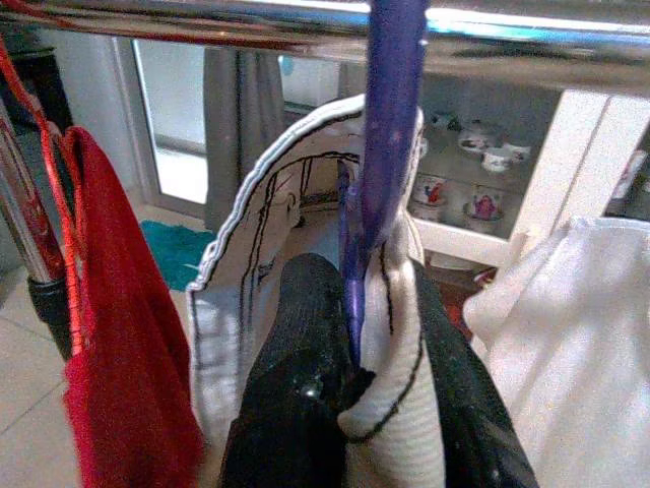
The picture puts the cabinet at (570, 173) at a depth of 67.0 centimeters.
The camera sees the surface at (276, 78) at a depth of 105.7 centimeters.
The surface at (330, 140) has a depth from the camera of 9.3 centimeters.
